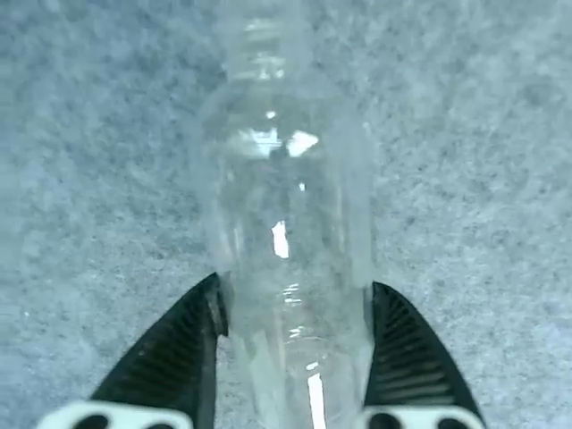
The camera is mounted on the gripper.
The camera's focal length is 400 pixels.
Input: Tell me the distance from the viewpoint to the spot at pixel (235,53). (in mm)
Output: 102 millimetres
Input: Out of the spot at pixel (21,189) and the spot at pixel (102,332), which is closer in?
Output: the spot at pixel (21,189)
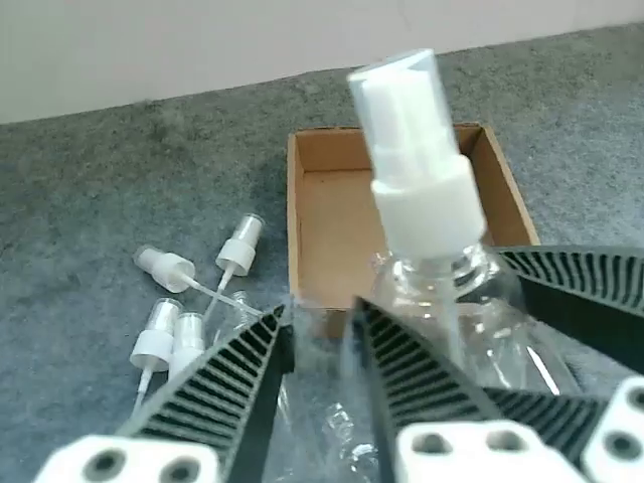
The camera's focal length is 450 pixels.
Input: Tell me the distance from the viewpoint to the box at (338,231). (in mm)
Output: 423 millimetres
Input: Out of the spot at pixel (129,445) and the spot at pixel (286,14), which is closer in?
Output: the spot at pixel (129,445)
